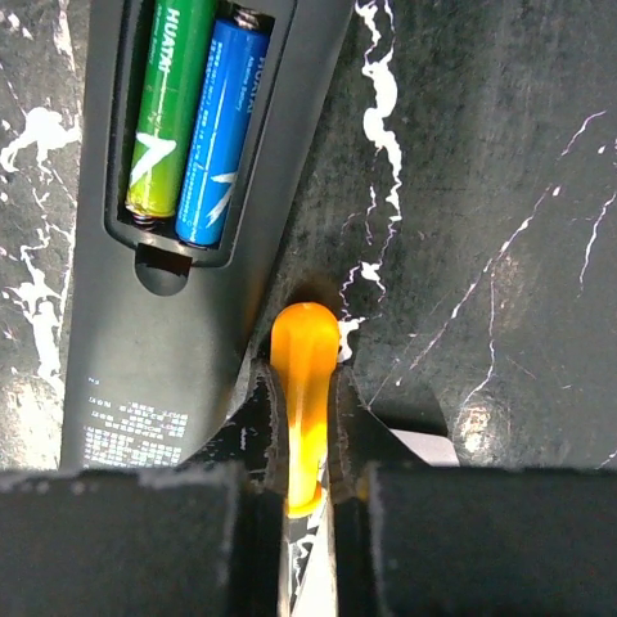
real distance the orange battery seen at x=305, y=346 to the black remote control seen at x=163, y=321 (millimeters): 35
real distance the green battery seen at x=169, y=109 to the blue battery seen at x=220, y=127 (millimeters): 10
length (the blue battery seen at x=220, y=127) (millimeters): 43
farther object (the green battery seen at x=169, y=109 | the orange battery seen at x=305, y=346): orange battery
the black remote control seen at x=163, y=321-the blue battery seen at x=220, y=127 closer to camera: blue battery
